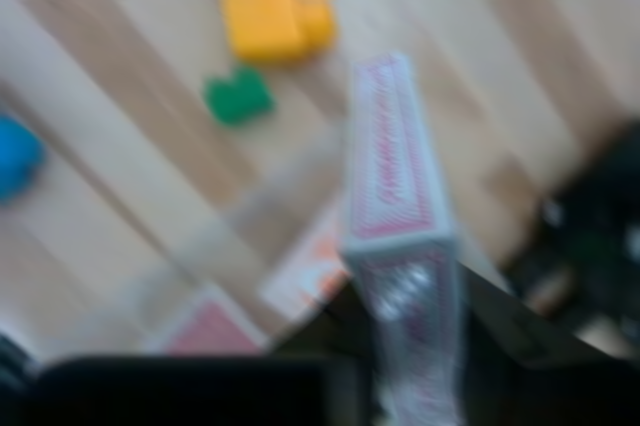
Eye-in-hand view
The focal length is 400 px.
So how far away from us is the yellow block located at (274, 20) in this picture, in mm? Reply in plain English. The camera is separated from the yellow block located at (274, 20) by 213 mm.
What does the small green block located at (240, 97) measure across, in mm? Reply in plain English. A gripper closing on the small green block located at (240, 97) needs an opening of about 23 mm.
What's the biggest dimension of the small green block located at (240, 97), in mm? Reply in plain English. End to end, the small green block located at (240, 97) spans about 33 mm.
